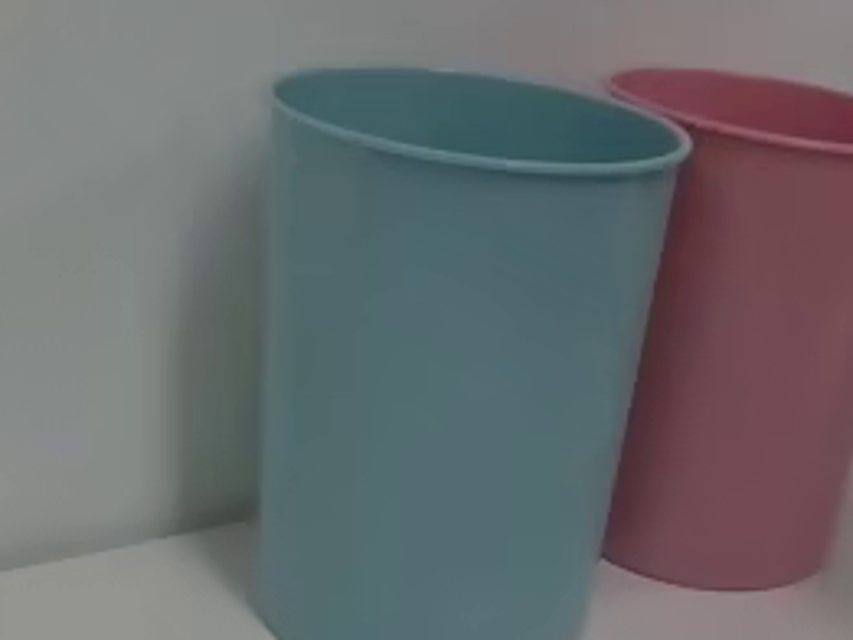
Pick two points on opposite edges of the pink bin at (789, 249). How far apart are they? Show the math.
Actual size ≈ 25.7 cm
Opposite edges: (772, 586), (779, 80)
Size in the image = √((779 - 772)² + (586 - 80)²) = 506 px
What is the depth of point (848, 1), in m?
0.72
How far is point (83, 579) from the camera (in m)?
0.54
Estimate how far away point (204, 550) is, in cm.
58.3
